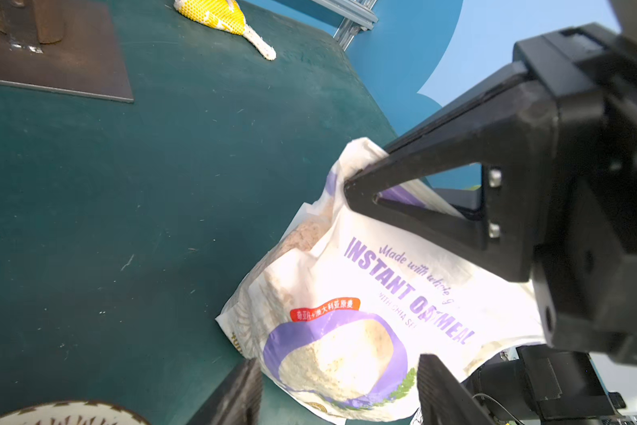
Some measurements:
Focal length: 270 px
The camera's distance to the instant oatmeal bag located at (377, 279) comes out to 0.142 m.
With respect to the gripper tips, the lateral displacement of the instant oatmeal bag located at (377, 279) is 0.019 m to the right.
